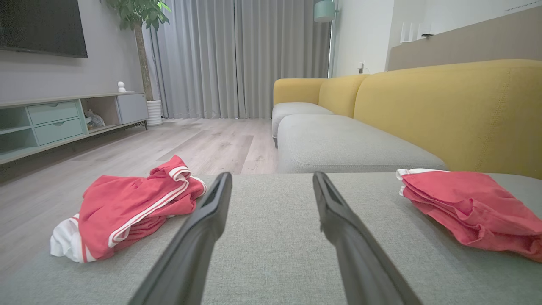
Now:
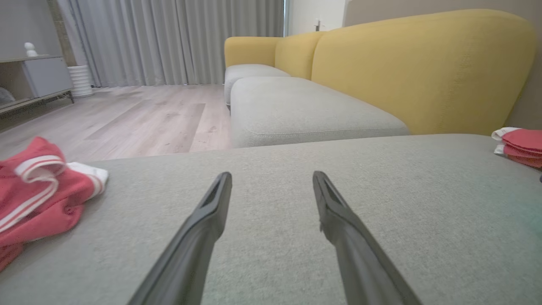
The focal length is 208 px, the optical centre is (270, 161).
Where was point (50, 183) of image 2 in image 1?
[184, 183]
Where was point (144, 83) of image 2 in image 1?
[202, 116]
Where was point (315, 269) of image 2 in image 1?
hidden
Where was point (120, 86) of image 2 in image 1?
[183, 118]
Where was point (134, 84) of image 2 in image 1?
[195, 117]
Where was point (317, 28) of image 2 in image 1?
[361, 70]
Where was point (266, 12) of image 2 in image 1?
[313, 56]
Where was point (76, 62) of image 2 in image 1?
[152, 98]
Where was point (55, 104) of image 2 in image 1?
[132, 130]
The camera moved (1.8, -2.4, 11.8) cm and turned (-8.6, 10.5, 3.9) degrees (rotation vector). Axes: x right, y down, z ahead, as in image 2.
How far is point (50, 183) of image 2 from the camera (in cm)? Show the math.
Same point in image 1: (184, 183)
Lens distortion: too large to triangulate
Estimated depth ≈ 20.0 cm
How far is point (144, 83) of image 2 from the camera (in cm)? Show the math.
Same point in image 1: (202, 116)
Lens distortion: small
With the camera's turn undone = (202, 116) rotated by (8.6, -10.5, -3.9) degrees = (148, 83)
Parallax in x = 148 - 144 = 4 px, too small to triangulate
Estimated depth ≈ 320.4 cm
